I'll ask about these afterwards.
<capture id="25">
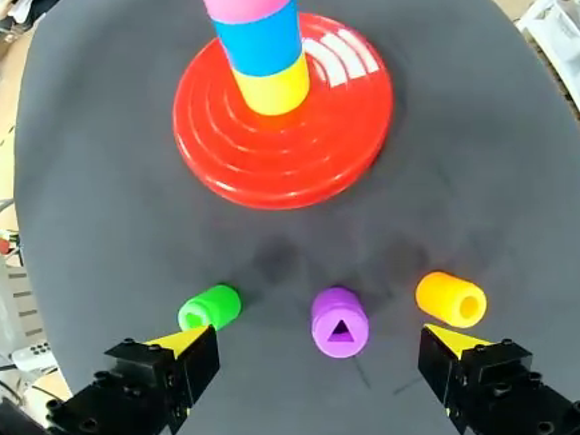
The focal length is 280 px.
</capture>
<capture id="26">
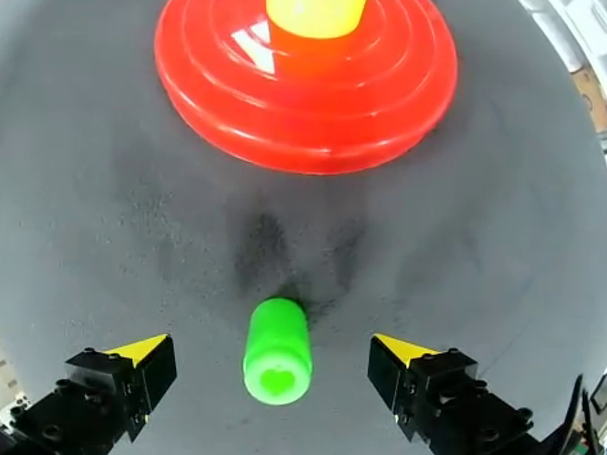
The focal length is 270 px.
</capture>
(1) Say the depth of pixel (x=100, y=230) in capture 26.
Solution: 4.8 inches
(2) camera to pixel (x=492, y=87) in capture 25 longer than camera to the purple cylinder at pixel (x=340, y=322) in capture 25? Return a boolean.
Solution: true
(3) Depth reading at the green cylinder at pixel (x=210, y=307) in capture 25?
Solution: 6.3 inches
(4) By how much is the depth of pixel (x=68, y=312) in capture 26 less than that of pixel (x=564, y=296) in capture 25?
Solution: 1.6 inches
